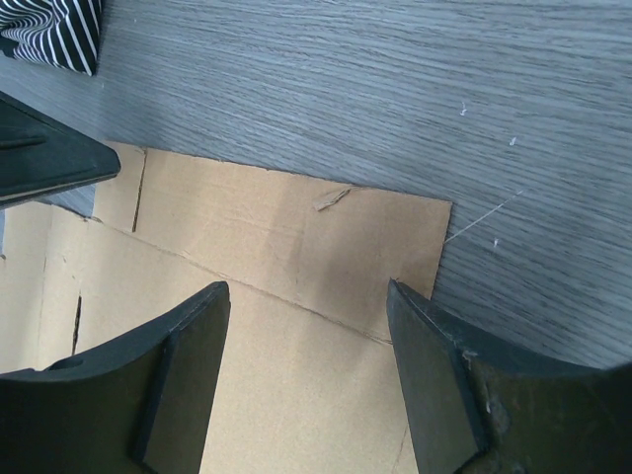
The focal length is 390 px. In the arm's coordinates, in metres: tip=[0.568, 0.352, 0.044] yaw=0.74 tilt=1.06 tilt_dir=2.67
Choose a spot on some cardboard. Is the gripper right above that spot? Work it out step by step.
Cardboard: pixel (249, 222)
Spot straight below the gripper: (334, 286)
Error right in the picture ~ -0.049 m
Error up in the picture ~ 0.031 m
Picture right, in the arm's axes = (cos(yaw), sin(yaw)) = (cos(0.74), sin(0.74)) = (0.738, 0.674)
Picture up, in the arm's axes = (-sin(yaw), cos(yaw)) = (-0.674, 0.738)
Move = error right * picture right + error up * picture up = -0.049 * (0.738, 0.674) + 0.031 * (-0.674, 0.738) = (-0.057, -0.010) m
Target = tip + move = (0.568, 0.352) + (-0.057, -0.010) = (0.511, 0.342) m
Length of the move = sqrt((-0.057)**2 + (-0.010)**2) = 0.058 m
Lined up (within 0.02 m)? 0.058 >= 0.02, so no
